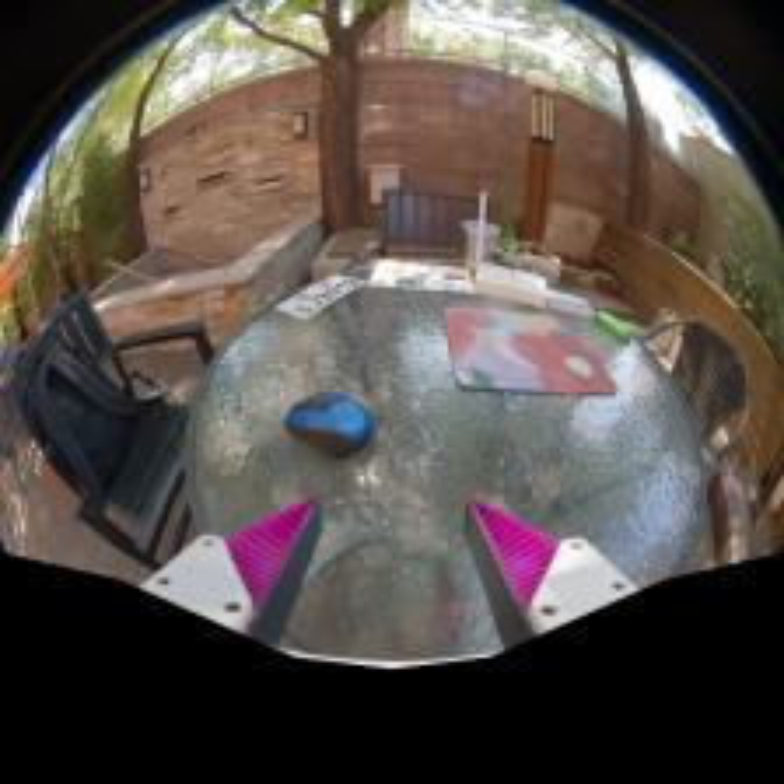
Input: Would you mind estimating how wide the blue computer mouse at column 330, row 425 is? No need to be exact. Don't use digits.
Output: five centimetres
Input: Estimate the distance between the camera and the blue computer mouse at column 330, row 425. No need to be exact. Don't use digits.
Output: twenty-eight centimetres
Input: What's the straight distance from the blue computer mouse at column 330, row 425 over to the round grey stone table at column 421, row 474? No need to be exact. Don't use digits.
Output: ten centimetres
